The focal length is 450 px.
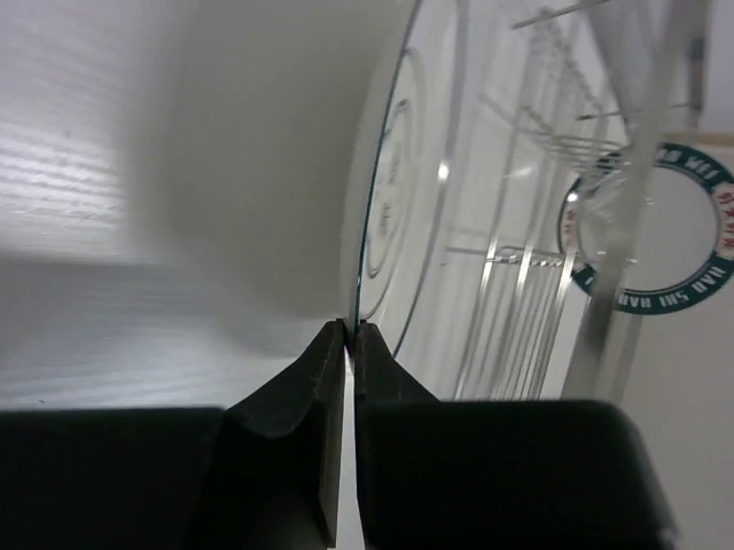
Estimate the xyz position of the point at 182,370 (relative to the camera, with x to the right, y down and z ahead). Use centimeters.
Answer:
(-6.9, 3.5, 16.4)

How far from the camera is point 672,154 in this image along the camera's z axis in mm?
464

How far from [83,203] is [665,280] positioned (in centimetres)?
52.8

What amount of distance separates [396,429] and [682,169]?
1.810 ft

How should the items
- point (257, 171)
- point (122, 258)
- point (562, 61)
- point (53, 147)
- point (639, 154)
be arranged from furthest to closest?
point (562, 61), point (639, 154), point (257, 171), point (122, 258), point (53, 147)

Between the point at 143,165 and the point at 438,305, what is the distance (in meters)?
0.231

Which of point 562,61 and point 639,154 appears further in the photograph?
point 562,61

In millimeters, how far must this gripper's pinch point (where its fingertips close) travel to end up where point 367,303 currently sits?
99

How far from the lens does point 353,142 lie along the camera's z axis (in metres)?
0.209

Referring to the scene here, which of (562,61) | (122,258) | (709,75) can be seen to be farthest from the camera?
(709,75)

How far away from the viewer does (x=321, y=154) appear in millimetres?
194

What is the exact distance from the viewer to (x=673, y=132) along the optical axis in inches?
18.82

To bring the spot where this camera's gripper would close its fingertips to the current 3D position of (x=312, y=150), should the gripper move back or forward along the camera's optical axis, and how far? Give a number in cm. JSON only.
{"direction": "forward", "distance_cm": 4.0}

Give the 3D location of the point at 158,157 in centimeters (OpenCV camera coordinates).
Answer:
(-6.6, -3.6, 13.8)

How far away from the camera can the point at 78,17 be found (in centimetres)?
11.3

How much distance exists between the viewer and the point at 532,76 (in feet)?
1.197

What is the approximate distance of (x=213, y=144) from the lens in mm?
152

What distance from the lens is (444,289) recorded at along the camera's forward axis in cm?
32.8

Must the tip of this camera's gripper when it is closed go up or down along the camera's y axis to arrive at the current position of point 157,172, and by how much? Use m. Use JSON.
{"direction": "up", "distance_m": 0.051}

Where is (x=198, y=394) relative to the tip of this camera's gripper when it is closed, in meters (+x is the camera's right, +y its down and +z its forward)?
(-0.060, 0.028, 0.023)

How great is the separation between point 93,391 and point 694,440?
1.103 meters

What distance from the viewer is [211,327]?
0.169m

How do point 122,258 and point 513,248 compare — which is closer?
point 122,258

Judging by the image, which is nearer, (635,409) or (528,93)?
(528,93)

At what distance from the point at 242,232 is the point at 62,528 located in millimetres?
148

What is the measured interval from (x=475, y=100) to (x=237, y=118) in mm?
196

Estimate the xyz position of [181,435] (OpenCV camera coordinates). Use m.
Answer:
(-0.014, 0.012, 0.032)
